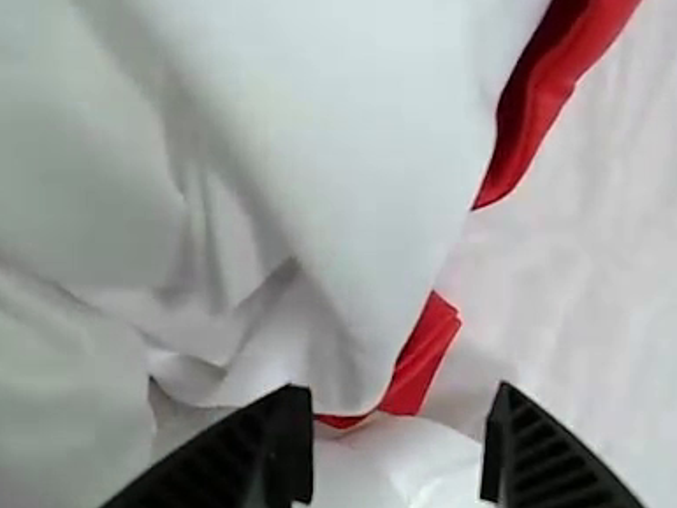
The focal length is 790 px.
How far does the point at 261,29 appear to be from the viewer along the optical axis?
0.092 m

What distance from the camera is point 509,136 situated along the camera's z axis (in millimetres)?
136

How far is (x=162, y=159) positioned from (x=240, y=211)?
1.1 centimetres

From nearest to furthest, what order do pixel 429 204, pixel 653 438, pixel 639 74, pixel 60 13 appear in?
pixel 60 13, pixel 429 204, pixel 639 74, pixel 653 438

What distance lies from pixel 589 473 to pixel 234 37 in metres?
0.071

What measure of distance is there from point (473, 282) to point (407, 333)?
0.155ft

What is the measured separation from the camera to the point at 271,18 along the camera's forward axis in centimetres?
9.2

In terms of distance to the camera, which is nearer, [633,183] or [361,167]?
[361,167]

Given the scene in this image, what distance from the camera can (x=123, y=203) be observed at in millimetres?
102

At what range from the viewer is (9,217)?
103 mm

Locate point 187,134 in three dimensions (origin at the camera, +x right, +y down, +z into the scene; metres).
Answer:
(-0.018, -0.014, 0.097)

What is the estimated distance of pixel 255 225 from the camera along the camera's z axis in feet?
0.338

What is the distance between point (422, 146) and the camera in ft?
0.360

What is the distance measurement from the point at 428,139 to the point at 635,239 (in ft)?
0.241

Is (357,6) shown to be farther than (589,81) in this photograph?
No

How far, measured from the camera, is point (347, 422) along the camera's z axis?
5.85 inches

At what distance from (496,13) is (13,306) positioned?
81 mm

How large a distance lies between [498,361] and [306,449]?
64 mm

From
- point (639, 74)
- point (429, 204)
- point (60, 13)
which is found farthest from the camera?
point (639, 74)

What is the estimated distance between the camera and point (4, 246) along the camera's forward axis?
4.19 inches

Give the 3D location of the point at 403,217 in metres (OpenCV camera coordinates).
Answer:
(0.009, -0.005, 0.112)

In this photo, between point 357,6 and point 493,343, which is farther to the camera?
point 493,343

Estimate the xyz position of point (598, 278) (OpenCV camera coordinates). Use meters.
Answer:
(0.055, 0.005, 0.166)
